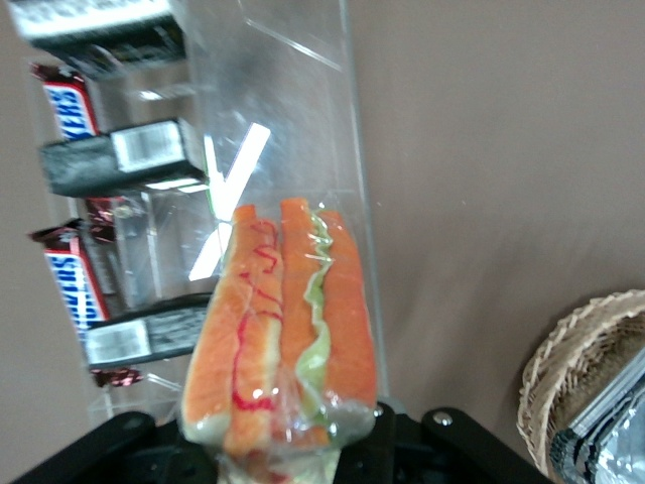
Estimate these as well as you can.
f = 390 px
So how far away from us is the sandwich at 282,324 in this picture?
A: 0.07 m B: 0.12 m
B: 0.12 m
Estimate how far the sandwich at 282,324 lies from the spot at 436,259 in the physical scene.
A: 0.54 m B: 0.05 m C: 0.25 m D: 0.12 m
C: 0.25 m
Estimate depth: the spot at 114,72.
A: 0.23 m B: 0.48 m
A: 0.23 m
